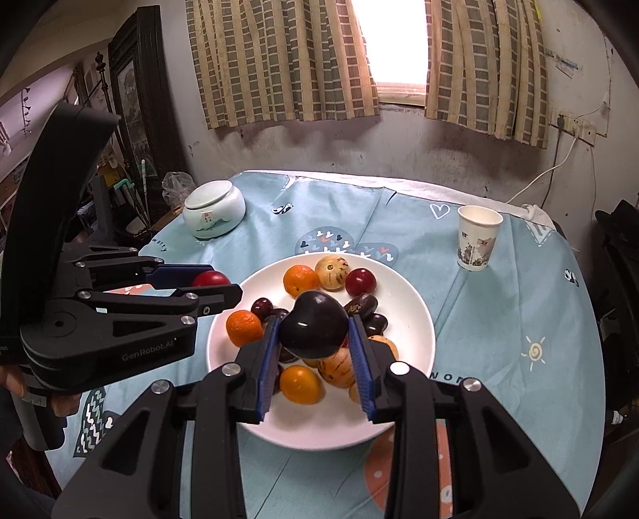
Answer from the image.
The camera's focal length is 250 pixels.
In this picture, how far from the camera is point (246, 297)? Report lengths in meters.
0.315 meters
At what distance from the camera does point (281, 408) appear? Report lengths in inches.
8.5 inches
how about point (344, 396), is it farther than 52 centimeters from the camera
nope
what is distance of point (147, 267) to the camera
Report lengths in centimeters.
14.2 centimeters
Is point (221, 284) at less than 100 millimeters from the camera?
nope
